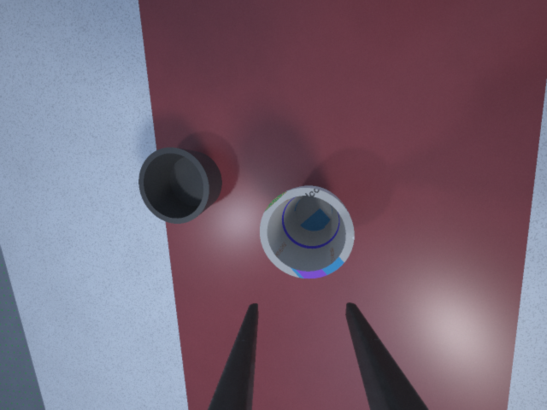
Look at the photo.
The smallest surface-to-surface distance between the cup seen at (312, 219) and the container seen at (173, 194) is 48 mm.
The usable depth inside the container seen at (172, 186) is 30 mm.
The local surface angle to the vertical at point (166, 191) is 6 deg.
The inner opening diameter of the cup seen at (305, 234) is 45 mm.
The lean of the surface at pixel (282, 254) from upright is 4 deg.
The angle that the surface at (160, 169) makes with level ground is 84 deg.
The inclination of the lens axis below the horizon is 73 deg.
